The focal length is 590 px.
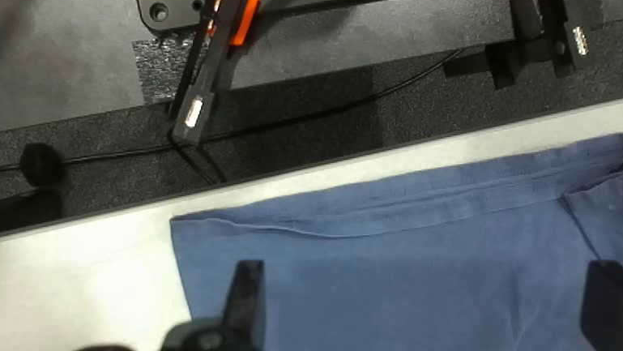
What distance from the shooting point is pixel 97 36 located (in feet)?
1.36

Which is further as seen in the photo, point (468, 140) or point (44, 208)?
point (44, 208)

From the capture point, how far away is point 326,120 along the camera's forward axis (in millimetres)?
1299

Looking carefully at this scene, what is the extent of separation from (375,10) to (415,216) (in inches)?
6.10

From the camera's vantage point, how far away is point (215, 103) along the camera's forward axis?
396mm

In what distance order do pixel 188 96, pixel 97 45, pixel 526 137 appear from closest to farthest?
1. pixel 188 96
2. pixel 97 45
3. pixel 526 137

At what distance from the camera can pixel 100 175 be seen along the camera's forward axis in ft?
4.11

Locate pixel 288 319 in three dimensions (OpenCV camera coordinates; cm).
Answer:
(-1.8, 11.2, 45.6)

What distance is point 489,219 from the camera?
46.3cm

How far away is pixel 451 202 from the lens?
0.46m

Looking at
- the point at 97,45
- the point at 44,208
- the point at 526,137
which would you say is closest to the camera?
the point at 97,45

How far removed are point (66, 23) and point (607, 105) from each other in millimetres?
400

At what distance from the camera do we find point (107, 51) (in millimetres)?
418

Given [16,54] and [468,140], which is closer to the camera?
[16,54]

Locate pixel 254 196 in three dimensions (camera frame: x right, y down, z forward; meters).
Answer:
(-0.042, 0.016, 0.444)

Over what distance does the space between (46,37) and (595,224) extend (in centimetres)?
43.2

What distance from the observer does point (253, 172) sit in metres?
1.29

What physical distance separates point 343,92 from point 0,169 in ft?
2.40

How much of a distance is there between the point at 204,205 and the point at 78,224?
92 millimetres

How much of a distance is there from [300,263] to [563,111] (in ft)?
0.77

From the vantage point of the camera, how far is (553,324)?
1.563 ft

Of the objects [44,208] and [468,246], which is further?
[44,208]

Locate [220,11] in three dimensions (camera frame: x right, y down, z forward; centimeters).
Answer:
(-5.9, -10.7, 39.3)
